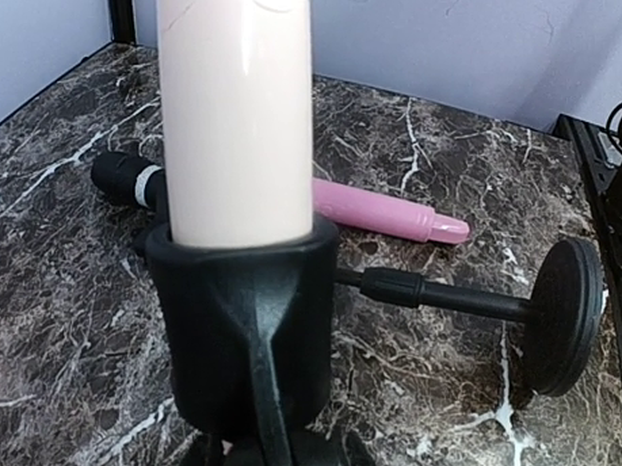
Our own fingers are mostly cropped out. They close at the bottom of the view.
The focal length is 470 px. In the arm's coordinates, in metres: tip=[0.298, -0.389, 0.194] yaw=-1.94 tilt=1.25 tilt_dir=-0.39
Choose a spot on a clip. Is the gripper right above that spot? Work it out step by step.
Clip: pixel (240, 328)
Spot straight below the gripper: (277, 454)
Gap right in the picture ≈ -0.009 m
Gap up in the picture ≈ 0.017 m
Picture right, in the arm's axes = (cos(yaw), sin(yaw)) = (cos(-1.94), sin(-1.94)) = (-0.361, -0.933)
Picture up, in the arm's axes = (-sin(yaw), cos(yaw)) = (0.933, -0.361)
Move = gap right × picture right + gap up × picture up = -0.009 × (-0.361, -0.933) + 0.017 × (0.933, -0.361) = (0.019, 0.002) m
Goal = tip + move = (0.298, -0.389) + (0.019, 0.002) = (0.317, -0.387) m
Length of the move = √(0.019² + 0.002²) = 0.019 m
Lined up (within 0.02 m)? 0.019 < 0.02, so yes
